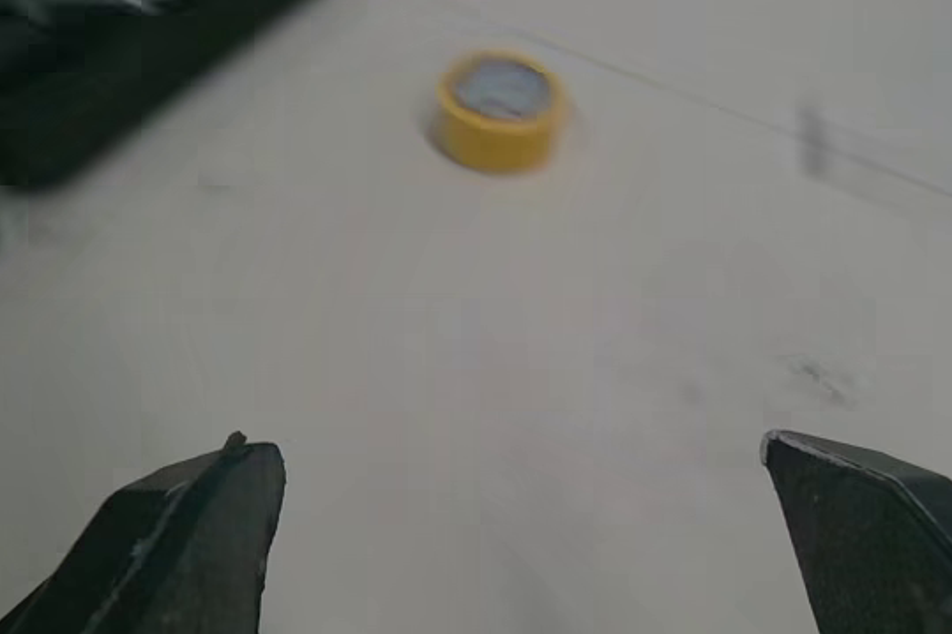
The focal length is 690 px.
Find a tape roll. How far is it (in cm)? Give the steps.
Location: (502, 101)
Edge pixels: (440, 107), (562, 117)
Size in pixels = sqrt((562 - 440)**2 + (117 - 107)**2) = 122 px
Physical size ~ 4.2 cm
Depth = focal length * physical size / size in pixels = 690 * 4.2 / 122 = 23.8 cm
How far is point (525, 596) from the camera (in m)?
0.14
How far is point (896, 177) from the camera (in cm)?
25.3
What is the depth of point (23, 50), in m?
0.22
